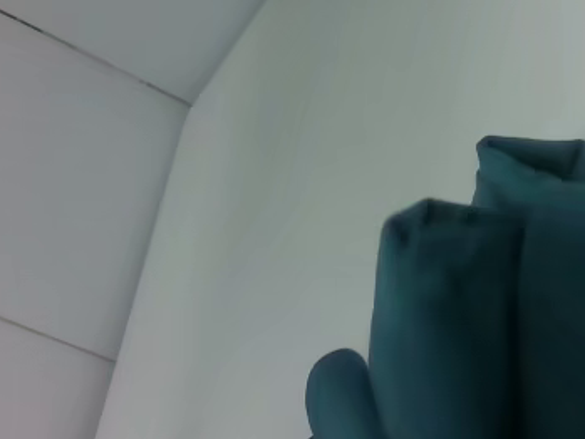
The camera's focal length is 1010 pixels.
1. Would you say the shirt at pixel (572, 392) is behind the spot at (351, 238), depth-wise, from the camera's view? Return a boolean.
false
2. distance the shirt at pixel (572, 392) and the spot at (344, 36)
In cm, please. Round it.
approx. 55 centimeters
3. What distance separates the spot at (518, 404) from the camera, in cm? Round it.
approx. 33 centimeters
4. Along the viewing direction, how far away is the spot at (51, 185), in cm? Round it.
approx. 118 centimeters
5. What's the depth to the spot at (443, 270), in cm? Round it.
approx. 35 centimeters
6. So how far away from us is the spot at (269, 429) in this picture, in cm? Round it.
approx. 62 centimeters
